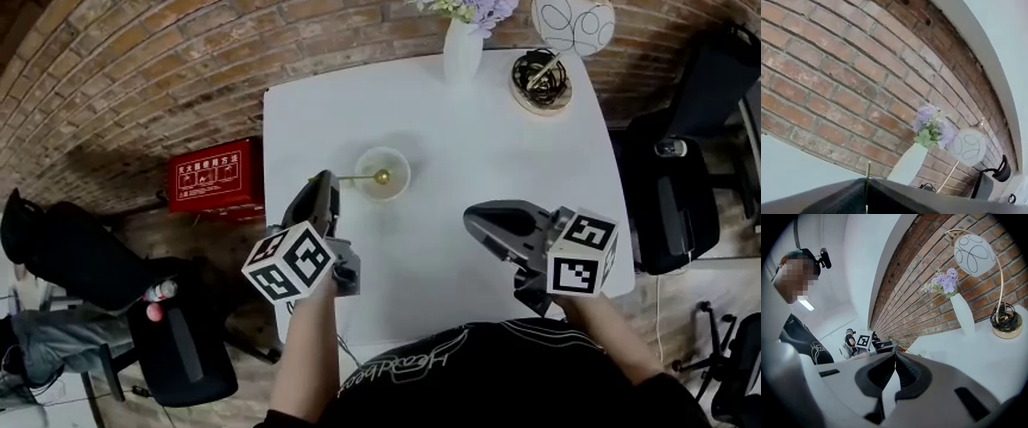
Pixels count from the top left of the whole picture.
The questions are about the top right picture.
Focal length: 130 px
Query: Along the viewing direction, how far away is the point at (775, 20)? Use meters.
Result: 0.235 meters
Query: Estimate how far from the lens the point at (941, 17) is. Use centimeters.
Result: 48.4 centimeters
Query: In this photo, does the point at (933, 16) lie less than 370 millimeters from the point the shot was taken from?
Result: nope
